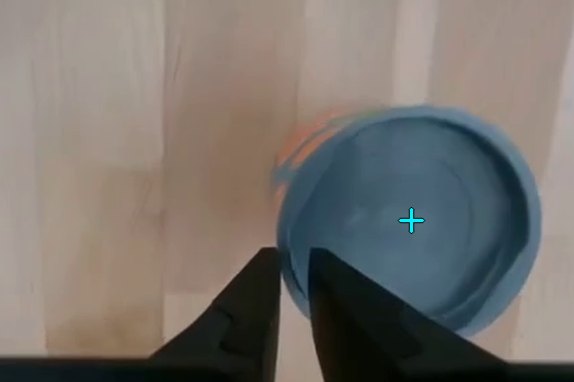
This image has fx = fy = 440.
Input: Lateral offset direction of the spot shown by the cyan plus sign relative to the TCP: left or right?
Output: right
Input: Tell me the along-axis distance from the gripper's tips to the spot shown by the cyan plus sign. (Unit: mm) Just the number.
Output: 20
